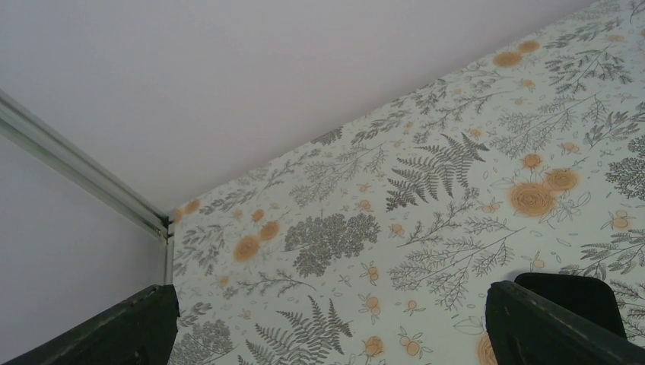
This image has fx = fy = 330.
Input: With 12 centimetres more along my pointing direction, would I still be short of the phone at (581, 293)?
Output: Yes.
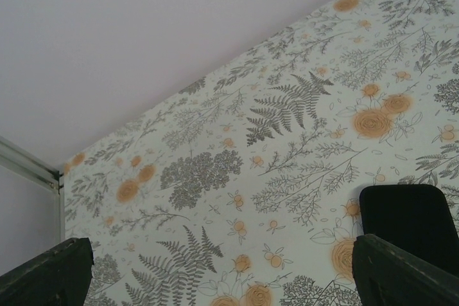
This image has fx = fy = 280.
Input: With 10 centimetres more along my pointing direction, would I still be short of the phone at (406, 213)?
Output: Yes.
